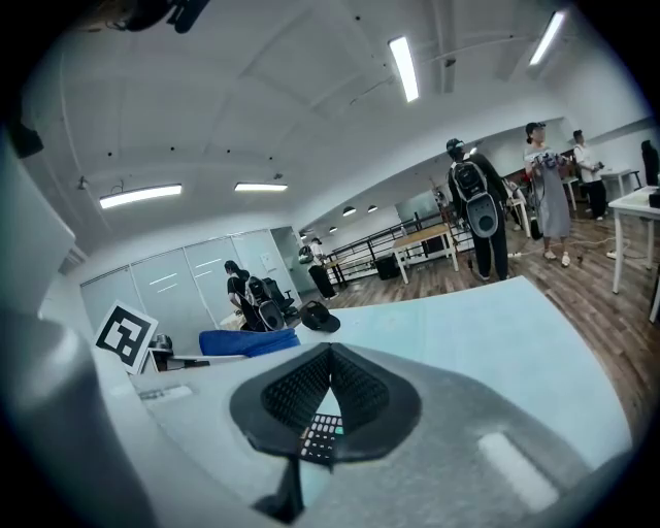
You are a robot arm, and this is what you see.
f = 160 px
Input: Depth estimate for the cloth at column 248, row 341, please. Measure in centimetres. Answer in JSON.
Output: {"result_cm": 18.8}
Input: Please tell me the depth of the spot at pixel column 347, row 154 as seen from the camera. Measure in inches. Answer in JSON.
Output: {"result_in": 127.1}
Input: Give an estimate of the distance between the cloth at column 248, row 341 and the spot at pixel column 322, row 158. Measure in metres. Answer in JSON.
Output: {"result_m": 4.357}
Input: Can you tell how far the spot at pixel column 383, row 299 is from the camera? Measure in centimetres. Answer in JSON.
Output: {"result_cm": 241.2}
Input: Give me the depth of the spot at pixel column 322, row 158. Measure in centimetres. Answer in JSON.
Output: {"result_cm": 349.5}
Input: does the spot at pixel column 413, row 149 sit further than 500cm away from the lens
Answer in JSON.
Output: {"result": false}
